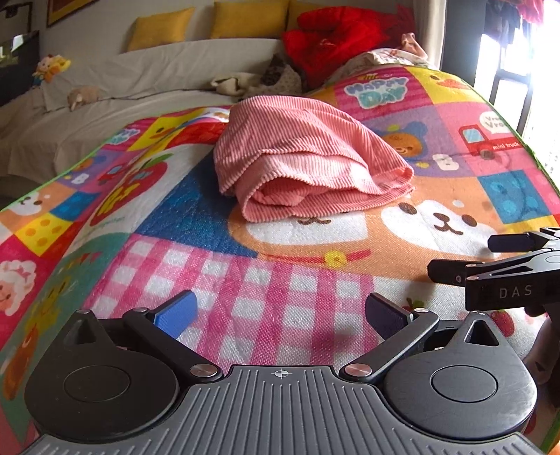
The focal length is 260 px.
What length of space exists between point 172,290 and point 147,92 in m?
1.366

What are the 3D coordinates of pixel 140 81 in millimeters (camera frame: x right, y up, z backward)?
(-743, 803, -1083)

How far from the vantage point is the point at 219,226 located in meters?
0.212

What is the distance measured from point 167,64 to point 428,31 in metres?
1.192

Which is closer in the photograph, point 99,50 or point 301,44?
point 301,44

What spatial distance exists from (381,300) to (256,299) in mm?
76

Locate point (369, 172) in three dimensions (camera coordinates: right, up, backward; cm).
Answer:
(9.9, 6.6, -27.6)

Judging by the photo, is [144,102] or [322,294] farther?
[144,102]

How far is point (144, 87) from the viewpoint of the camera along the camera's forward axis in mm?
1093

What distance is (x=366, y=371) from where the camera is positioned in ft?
0.199

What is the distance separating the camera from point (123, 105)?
943mm

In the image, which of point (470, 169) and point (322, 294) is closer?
point (322, 294)

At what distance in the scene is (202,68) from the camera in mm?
1033

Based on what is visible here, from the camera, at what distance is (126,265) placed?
0.166 meters

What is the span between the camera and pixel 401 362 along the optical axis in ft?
0.203

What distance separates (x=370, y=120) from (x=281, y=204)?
348 mm

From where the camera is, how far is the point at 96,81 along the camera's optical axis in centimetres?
108.6
